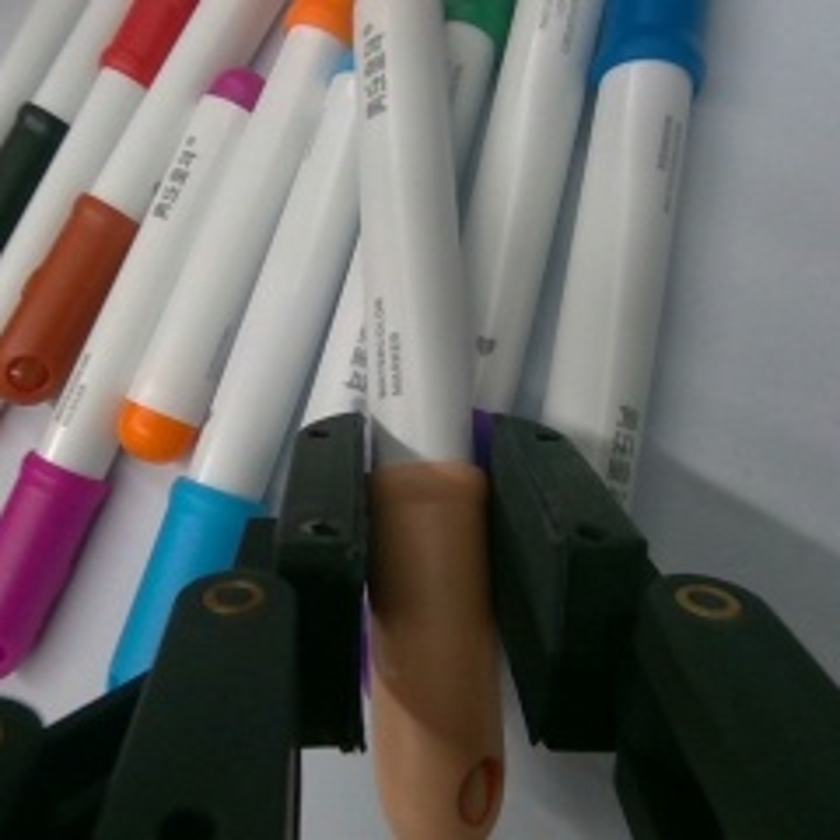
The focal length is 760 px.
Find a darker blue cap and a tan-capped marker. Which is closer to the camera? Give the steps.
Darker blue cap: at (656, 36), depth ≈ 12.4 cm
Tan-capped marker: at (418, 351), depth ≈ 9.1 cm
Depths: 9.1 < 12.4
Answer: tan-capped marker
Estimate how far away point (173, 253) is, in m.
0.163
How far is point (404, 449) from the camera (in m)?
0.089
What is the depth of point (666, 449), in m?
0.121
